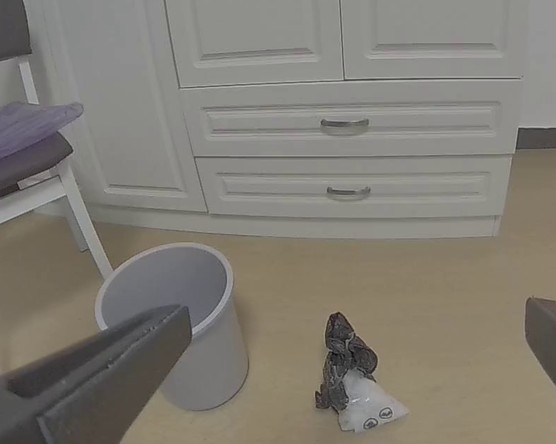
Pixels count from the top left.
In this picture, how far from the camera is the point at (239,405) in centimetres? Roughly is fine. Just the number.
Answer: 67
Along the viewing direction, how far away is the point at (254,281) in centimetres? Roughly is fine. Just the number.
Answer: 93
what is distance of the point at (428,381) to the camera
Give it in centimetres. Roughly is fine. Just the number.
Answer: 63
